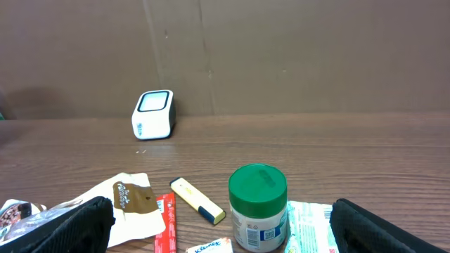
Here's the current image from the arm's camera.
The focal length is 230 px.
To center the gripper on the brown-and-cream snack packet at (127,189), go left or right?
It's left for the brown-and-cream snack packet at (127,189).
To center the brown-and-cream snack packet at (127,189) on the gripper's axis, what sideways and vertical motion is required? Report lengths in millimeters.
Shift 150 millimeters to the left and 166 millimeters down.
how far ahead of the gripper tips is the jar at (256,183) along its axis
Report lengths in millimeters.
The jar at (256,183) is 131 millimeters ahead.
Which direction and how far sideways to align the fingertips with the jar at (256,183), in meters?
Estimate: 0.037 meters to the right.
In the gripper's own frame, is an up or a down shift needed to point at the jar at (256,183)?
In the gripper's frame, the vertical direction toward the jar at (256,183) is down.
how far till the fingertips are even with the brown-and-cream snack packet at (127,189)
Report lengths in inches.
8.2 inches or so.
